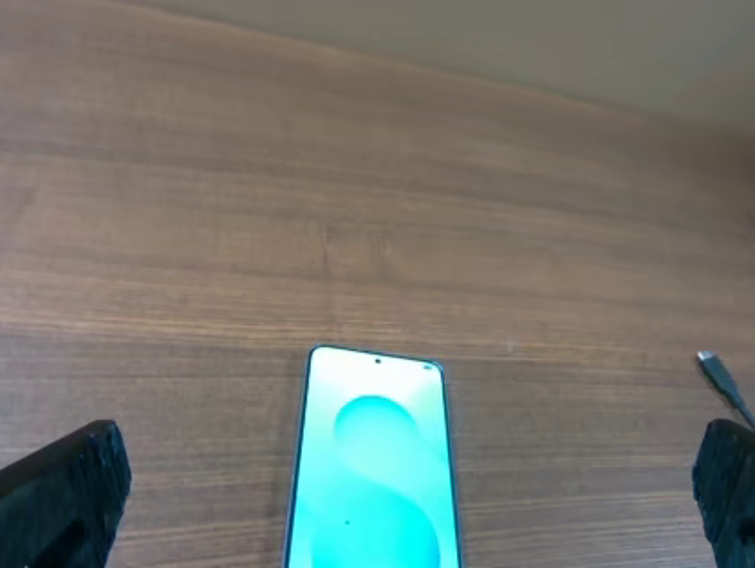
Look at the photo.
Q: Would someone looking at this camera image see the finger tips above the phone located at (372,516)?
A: Yes
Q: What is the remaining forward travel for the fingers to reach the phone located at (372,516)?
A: Approximately 3.6 in
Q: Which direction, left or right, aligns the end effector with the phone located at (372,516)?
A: Left
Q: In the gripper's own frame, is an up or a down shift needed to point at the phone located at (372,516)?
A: Down
